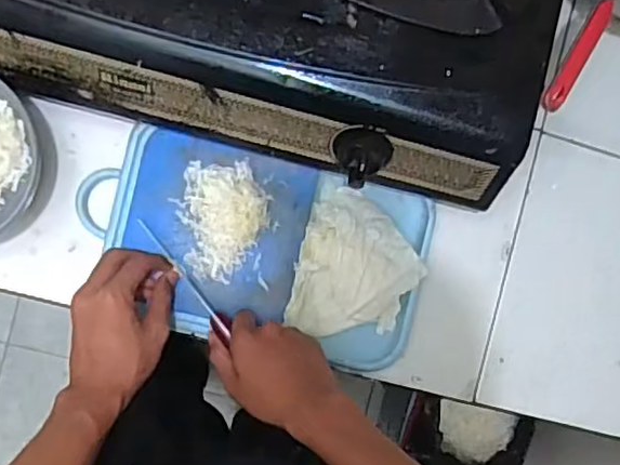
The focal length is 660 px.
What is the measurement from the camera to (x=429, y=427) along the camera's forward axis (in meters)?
1.057

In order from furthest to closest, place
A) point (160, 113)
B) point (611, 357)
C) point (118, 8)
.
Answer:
point (611, 357), point (160, 113), point (118, 8)

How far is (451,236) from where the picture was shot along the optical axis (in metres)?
0.693

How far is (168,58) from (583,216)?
1.443 ft

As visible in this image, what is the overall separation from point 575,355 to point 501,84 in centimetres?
30.5

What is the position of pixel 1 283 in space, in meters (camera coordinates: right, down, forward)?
(-0.293, 0.054, 0.656)

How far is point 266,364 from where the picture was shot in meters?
0.561

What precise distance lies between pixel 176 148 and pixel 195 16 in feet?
0.425

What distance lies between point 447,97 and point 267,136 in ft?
0.535

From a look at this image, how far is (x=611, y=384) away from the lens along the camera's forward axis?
68.1 cm

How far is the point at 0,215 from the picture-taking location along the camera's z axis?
64.9 cm

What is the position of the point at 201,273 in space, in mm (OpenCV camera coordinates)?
(-100, 42, 638)

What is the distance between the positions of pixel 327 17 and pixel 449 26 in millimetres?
102

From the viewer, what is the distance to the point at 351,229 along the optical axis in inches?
25.75

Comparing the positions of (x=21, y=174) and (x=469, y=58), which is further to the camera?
(x=21, y=174)

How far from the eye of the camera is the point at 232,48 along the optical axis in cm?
56.6

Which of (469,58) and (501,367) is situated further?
(501,367)

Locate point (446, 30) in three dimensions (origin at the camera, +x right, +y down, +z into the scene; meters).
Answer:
(0.117, -0.165, 0.575)

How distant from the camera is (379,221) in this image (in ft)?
2.169

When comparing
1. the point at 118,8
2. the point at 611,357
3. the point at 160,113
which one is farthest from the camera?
the point at 611,357

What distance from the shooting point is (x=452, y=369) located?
2.220ft

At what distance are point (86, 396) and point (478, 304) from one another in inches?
15.63
